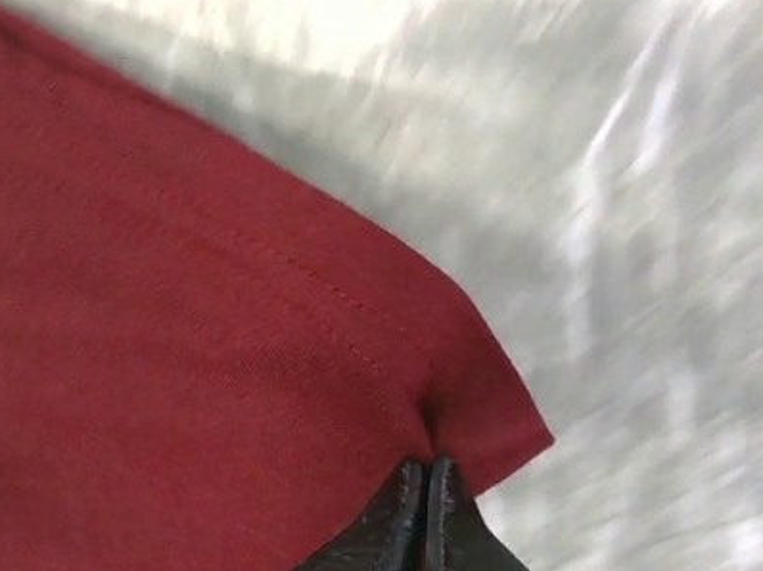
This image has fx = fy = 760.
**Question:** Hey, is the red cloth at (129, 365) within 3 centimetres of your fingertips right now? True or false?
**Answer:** False

